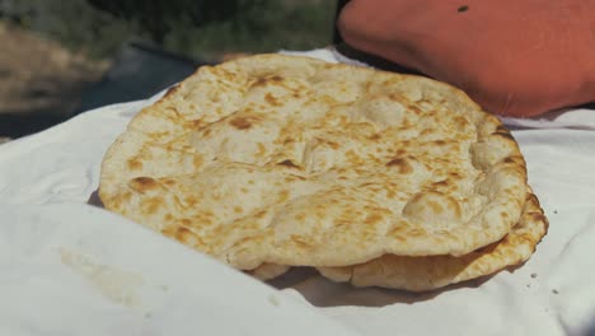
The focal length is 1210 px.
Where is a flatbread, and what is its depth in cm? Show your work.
Pixel: (317, 166)
Opposite edges: (107, 158), (523, 173)
Span in the image = √((523 − 107)² + (173 − 158)²) = 416 px
Real span ≈ 30.0 cm
Distance from the camera = focal length × real span / span in the image = 1210 × 30.0 / 416 = 87.3 cm
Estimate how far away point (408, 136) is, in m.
0.93
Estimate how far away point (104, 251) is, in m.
0.73
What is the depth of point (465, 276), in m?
0.79
